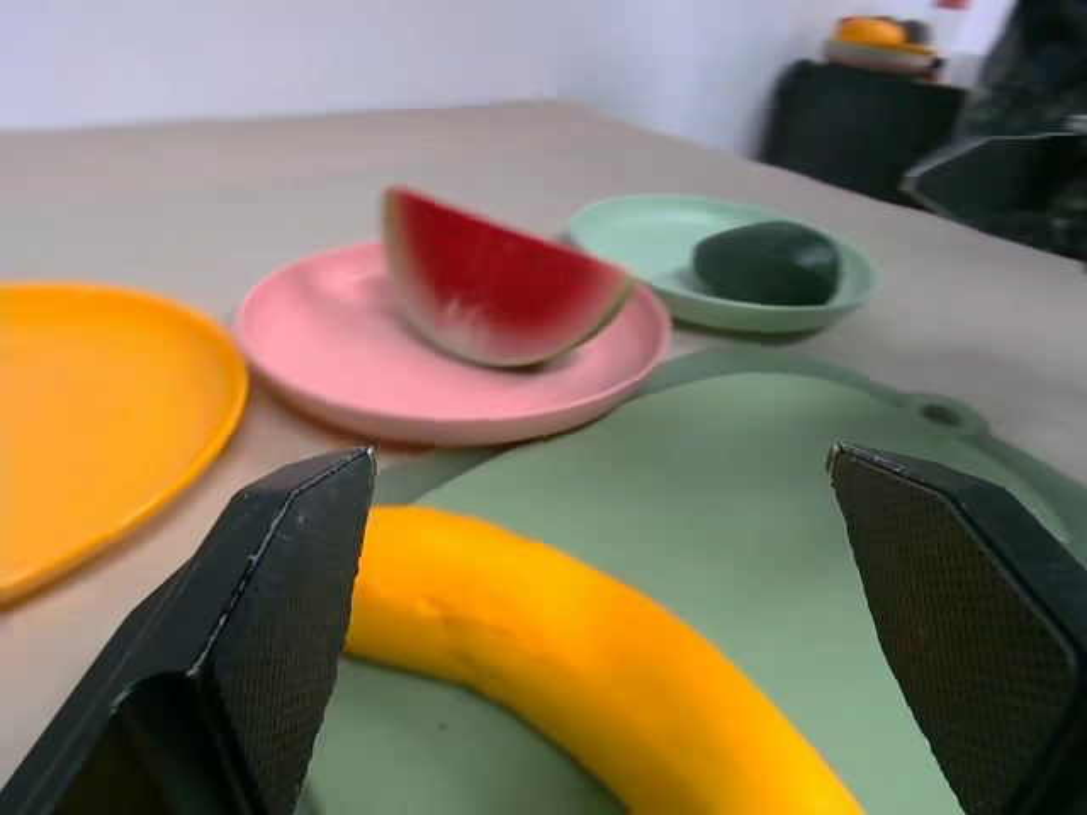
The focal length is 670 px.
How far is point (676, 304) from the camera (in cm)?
37.3
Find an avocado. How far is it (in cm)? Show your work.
Position in the image: (771, 262)
Endpoints: (693, 263), (839, 263)
Size in pixels = 839 - 693 = 146 px
True size ≈ 8.1 cm
Depth = focal length × true size / size in pixels = 670 × 8.1 / 146 = 37.2 cm
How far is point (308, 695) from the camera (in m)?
0.075
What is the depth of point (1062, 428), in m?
0.320
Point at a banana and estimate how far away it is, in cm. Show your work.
Position in the image: (462, 601)
Endpoints: (566, 749), (650, 599)
Size in pixels = √((650 - 566)² + (749 - 599)²) = 172 px
True size ≈ 3.9 cm
Depth = focal length × true size / size in pixels = 670 × 3.9 / 172 = 15.2 cm
